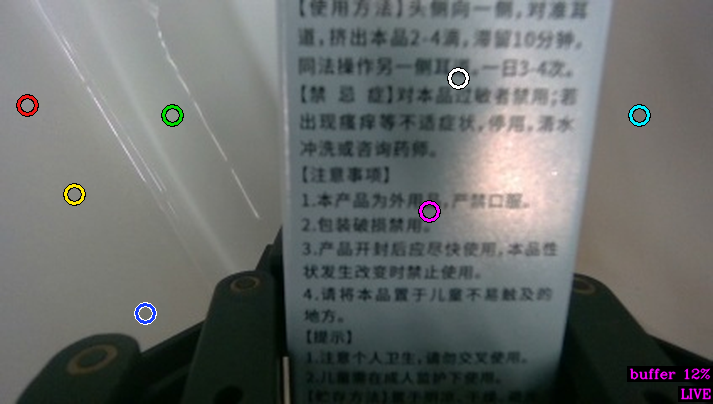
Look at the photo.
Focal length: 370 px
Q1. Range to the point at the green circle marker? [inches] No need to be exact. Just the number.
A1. 6

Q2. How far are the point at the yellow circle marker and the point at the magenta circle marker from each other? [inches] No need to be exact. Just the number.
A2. 6

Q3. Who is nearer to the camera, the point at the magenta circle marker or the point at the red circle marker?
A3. point at the magenta circle marker

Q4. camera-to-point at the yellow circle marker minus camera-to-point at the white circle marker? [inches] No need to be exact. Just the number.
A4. 4

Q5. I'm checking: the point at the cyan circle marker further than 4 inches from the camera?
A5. yep

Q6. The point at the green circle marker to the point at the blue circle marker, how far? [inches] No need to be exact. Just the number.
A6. 3

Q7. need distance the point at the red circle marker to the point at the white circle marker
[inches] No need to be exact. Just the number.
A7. 7

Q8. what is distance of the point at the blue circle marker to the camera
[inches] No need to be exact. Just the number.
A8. 6

